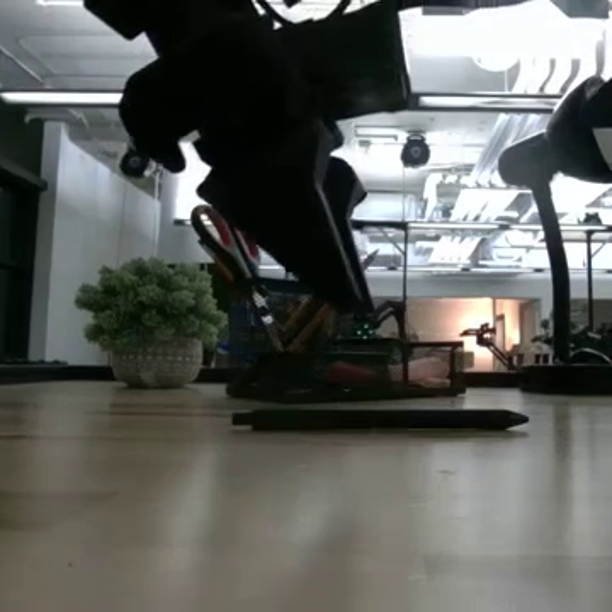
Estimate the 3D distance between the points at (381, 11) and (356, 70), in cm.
3.0
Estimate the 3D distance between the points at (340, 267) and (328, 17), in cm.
11.7
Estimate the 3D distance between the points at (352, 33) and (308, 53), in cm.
2.2
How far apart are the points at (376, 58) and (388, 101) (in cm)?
4.0
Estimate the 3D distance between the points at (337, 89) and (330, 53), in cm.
1.9
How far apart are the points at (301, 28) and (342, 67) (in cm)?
3.0
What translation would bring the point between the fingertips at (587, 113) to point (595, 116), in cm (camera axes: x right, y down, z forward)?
0.3, 0.4, -0.5
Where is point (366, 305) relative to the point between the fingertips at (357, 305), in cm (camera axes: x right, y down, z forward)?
0.4, 0.0, 2.0
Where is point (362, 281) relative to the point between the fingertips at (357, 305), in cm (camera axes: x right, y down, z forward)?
0.2, -1.3, 2.1
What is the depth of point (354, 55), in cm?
25.4
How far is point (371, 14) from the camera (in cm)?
25.4
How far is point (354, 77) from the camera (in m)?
0.262
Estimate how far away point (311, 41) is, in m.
0.256
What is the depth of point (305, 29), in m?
0.260
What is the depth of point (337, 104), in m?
0.287
